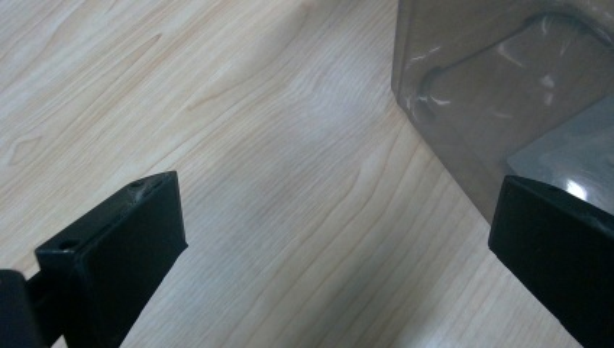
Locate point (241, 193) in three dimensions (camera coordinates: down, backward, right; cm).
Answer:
(1.0, -15.7, -3.3)

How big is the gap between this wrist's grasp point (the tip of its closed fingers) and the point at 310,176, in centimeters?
4.4

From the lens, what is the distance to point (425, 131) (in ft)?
0.524

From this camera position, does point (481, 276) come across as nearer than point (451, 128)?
Yes

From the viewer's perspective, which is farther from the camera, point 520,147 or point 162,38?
point 162,38

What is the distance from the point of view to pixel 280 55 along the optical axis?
0.184m

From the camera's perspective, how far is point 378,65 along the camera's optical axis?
176 millimetres

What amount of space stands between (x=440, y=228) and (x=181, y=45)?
7.13 inches

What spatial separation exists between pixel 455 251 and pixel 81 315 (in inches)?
5.30

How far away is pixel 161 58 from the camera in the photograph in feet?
0.630

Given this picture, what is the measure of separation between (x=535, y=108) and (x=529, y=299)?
0.307 feet

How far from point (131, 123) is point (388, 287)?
0.529 feet

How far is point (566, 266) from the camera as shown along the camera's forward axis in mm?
68

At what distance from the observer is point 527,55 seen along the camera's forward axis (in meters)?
0.170

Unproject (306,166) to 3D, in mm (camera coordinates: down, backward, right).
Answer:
(-4, -159, 0)

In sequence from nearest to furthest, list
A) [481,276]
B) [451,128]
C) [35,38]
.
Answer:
[481,276] → [451,128] → [35,38]

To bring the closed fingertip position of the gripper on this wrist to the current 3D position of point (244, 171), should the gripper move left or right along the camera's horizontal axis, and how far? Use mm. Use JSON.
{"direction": "left", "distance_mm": 42}

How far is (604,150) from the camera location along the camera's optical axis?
0.148 metres

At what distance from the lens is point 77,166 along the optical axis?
6.73 inches

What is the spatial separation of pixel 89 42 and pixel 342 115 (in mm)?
173

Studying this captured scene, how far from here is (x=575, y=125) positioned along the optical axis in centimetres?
15.4

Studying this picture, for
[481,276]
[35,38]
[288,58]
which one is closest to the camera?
[481,276]

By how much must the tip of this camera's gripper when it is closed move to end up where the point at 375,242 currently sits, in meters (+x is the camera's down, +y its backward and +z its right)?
(0.024, -0.029, 0.022)

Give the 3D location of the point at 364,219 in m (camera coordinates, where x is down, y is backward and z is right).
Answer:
(0.021, -0.147, 0.027)

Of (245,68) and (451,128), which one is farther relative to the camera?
(245,68)

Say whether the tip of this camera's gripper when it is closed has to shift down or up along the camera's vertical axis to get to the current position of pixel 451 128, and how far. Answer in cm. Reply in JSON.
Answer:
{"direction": "up", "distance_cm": 3.1}

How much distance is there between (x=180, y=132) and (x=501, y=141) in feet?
0.547
